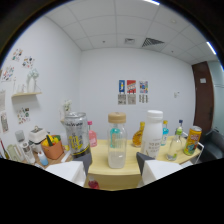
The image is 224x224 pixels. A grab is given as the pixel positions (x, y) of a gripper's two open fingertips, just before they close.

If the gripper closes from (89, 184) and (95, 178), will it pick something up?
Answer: Yes

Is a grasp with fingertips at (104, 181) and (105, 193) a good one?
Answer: No

